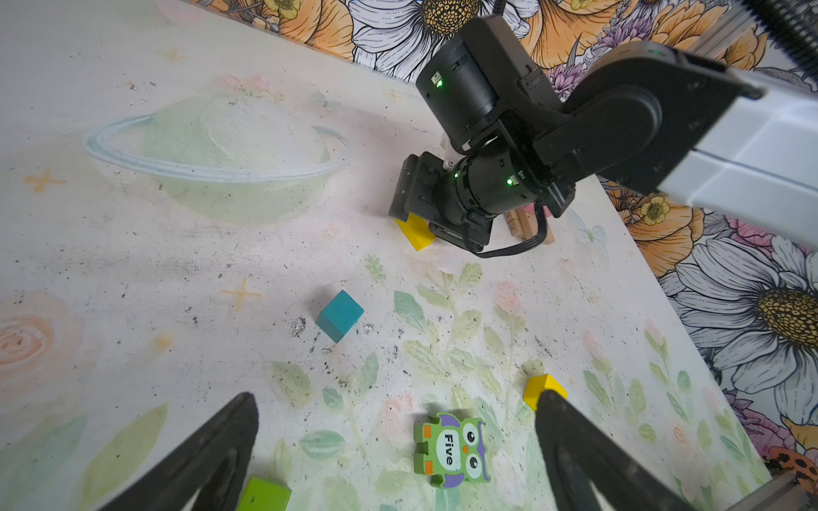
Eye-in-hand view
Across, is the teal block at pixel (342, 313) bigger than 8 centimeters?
Nope
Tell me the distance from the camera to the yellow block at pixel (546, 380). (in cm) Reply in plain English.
Looking through the camera, the yellow block at pixel (546, 380) is about 33.1 centimeters away.
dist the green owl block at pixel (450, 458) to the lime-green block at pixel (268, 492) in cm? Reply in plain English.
The lime-green block at pixel (268, 492) lies at a distance from the green owl block at pixel (450, 458) of about 15.1 centimeters.
